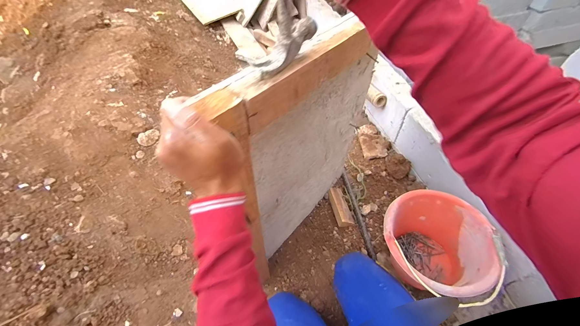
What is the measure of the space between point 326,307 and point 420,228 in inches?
16.34

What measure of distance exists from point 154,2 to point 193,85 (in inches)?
46.54

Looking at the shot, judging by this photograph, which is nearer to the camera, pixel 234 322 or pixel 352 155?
pixel 234 322

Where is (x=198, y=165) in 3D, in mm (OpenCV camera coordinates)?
(-94, 3, 255)

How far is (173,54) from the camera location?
1.337 m

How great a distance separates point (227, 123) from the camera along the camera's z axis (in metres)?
0.280

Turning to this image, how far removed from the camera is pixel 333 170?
0.911m

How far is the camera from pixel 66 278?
24.90 inches

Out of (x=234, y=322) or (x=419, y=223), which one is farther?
(x=419, y=223)

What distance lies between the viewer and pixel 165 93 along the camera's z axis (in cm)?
110.0

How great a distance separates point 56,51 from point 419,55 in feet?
6.235

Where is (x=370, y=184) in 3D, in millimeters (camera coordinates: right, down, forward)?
(343, 93, 1054)

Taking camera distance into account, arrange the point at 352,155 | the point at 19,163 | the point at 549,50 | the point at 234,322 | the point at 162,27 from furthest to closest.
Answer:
the point at 549,50, the point at 162,27, the point at 352,155, the point at 19,163, the point at 234,322

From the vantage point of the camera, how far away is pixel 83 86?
1054mm

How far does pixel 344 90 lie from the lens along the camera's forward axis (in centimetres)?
60.3

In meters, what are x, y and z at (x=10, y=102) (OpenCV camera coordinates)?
(-1.589, -0.342, 1.409)

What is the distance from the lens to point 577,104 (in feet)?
0.667

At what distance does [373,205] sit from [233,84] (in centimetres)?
82.4

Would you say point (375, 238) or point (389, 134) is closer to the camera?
point (375, 238)

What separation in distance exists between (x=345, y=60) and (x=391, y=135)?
820mm

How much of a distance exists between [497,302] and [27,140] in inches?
65.07

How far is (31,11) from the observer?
1691mm

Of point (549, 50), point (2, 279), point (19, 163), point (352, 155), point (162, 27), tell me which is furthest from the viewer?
point (549, 50)
